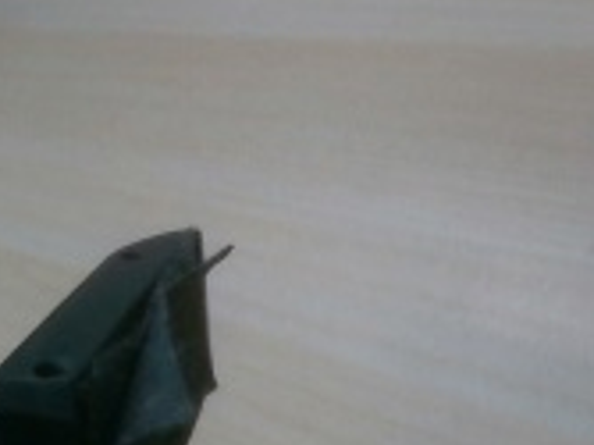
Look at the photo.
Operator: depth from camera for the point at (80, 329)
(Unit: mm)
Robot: Roughly 75 millimetres
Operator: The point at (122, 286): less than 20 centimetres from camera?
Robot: Yes
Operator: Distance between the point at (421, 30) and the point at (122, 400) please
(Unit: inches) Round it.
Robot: Roughly 6 inches
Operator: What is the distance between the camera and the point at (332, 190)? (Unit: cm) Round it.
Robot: Roughly 18 centimetres
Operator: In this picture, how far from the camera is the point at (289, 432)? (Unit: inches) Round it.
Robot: Roughly 6 inches
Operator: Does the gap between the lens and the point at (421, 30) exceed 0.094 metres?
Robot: Yes
